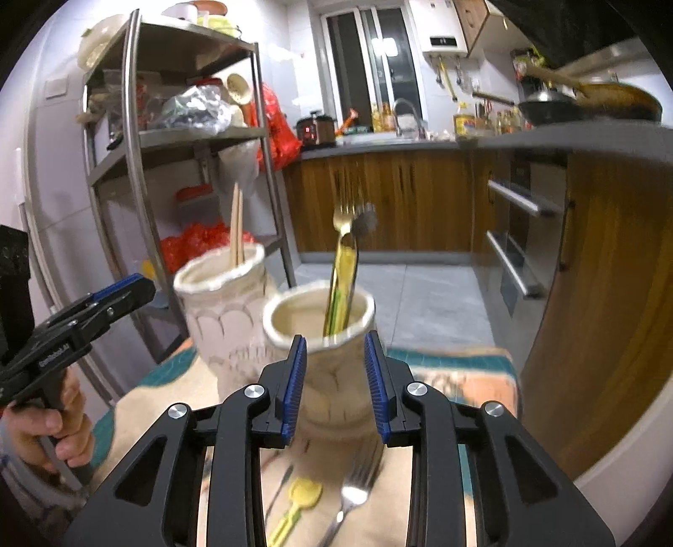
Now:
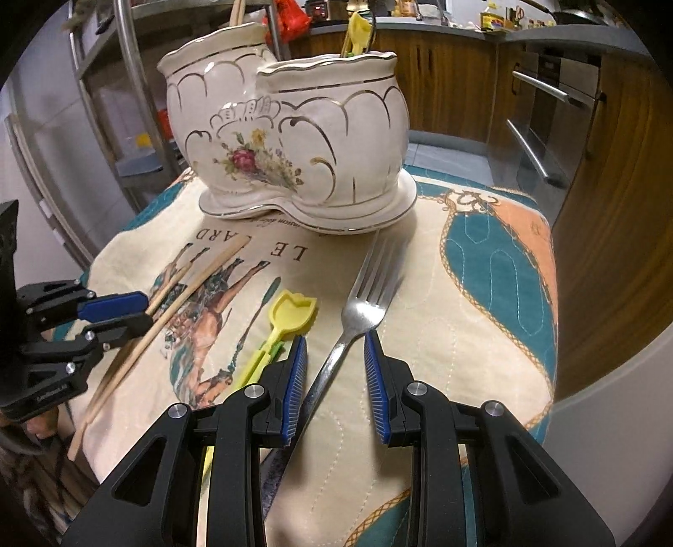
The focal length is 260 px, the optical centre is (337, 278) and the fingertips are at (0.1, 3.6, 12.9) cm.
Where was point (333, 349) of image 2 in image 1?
[336, 514]
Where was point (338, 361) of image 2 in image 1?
[340, 522]
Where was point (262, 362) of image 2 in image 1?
[286, 527]
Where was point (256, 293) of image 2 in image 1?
[275, 477]
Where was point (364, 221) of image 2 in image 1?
[352, 432]
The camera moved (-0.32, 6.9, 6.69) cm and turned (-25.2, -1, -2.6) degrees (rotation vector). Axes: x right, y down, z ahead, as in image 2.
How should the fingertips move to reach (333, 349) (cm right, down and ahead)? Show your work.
In image 1: (336, 514)
Lens distortion: too large to triangulate
Depth: about 13.0 cm
Right of the camera = (x - centre x) * depth / focal length = (333 - 337) * 13.0 / 260 = -0.2 cm
Down from the camera = (y - centre y) * depth / focal length = (349 - 278) * 13.0 / 260 = 3.5 cm
Offset = (right, down, depth) - fingertips = (-0.2, 3.5, 13.0) - (0.1, 3.6, 12.9) = (-0.3, -0.1, 0.1) cm
Between the fingers? yes
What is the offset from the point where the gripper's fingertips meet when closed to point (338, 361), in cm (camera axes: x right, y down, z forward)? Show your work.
In image 1: (340, 522)
Lens distortion: too large to triangulate
Depth: about 12.5 cm
Right of the camera: about 0.1 cm
Down from the camera: about 4.2 cm
Offset = (right, down, depth) - fingertips = (0.1, 4.2, 12.5) - (0.1, 3.6, 12.9) = (0.0, 0.6, -0.4) cm
Between the fingers? yes
